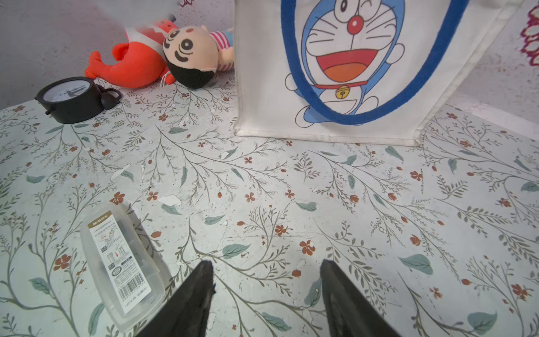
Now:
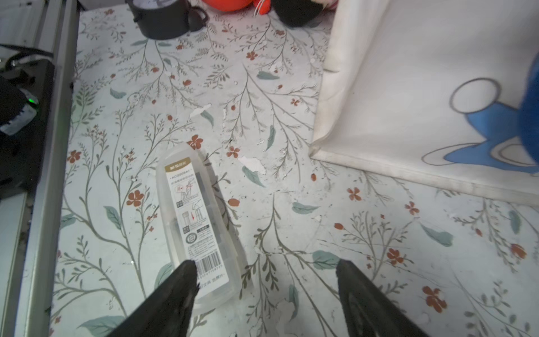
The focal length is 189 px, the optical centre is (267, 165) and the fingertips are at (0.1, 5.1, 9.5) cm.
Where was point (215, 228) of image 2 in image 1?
[137, 256]
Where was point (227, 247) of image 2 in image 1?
[149, 267]
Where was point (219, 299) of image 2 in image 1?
[146, 307]
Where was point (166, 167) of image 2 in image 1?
[89, 224]
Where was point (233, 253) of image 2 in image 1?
[155, 270]
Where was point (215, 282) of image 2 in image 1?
[140, 295]
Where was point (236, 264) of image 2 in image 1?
[158, 277]
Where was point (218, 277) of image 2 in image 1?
[142, 291]
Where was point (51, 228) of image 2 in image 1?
out of view
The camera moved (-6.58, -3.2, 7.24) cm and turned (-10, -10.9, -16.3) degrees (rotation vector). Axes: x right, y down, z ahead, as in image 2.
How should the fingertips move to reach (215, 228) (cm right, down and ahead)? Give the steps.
In image 1: (137, 256)
Lens distortion: small
Without the rotation = (137, 256) rotated by (10, 10.9, 16.3) degrees = (176, 183)
Disparity in y = 183 - 228 = -45 px
Pixels from centre = 183 - 165 = 18 px
Depth = (focal length × move down - pixels from centre × move ahead) / disparity = (189 × (-3.2) - 18 × 7.24) / (-45) = (-604.8 - 130.32) / (-45) = -735.12 / (-45) = 16.3 cm
Right of the camera ≈ -4.4 cm
Down from the camera ≈ 5.1 cm
Offset = (right, down, depth) - fingertips = (-4.4, 5.1, 16.3) - (0.1, 5.1, 9.5) = (-4.5, 0.0, 6.8) cm
Would closing now pinch that exact spot? no
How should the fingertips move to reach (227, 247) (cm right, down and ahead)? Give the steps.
In image 1: (149, 267)
Lens distortion: small
Without the rotation = (149, 267) rotated by (10, 10.9, 16.3) degrees = (183, 194)
Disparity in y = 194 - 247 = -53 px
Pixels from centre = 194 - 165 = 29 px
Depth = (focal length × move down - pixels from centre × move ahead) / disparity = (189 × (-3.2) - 29 × 7.24) / (-53) = (-604.8 - 209.96) / (-53) = -814.76 / (-53) = 15.4 cm
Right of the camera ≈ -3.2 cm
Down from the camera ≈ 6.3 cm
Offset = (right, down, depth) - fingertips = (-3.2, 6.3, 15.4) - (0.1, 5.1, 9.5) = (-3.3, 1.2, 5.9) cm
Would closing now pinch that exact spot? no
